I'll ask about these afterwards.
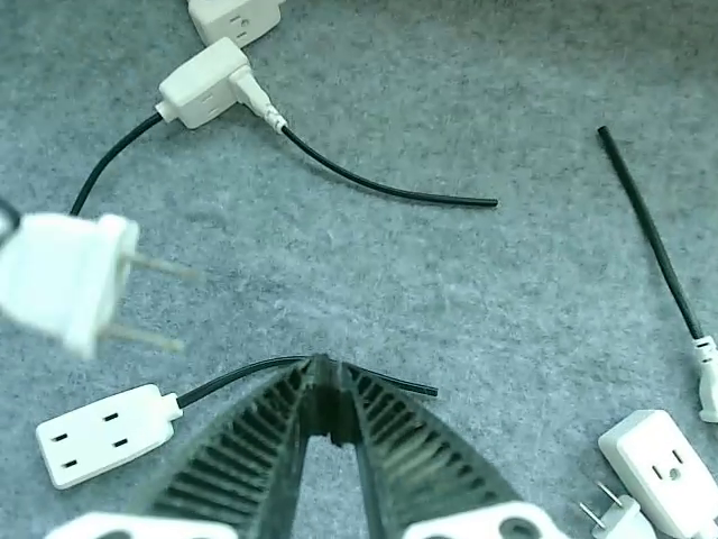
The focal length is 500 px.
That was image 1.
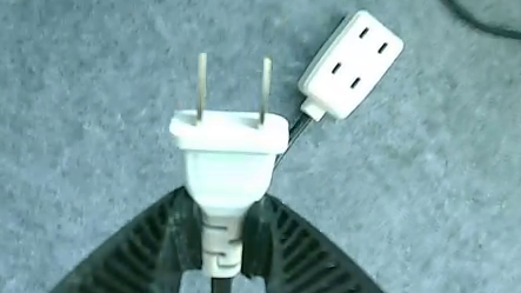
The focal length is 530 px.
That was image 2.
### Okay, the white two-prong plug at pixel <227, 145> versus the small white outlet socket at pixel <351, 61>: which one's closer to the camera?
the white two-prong plug

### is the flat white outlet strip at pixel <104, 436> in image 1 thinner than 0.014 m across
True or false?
false

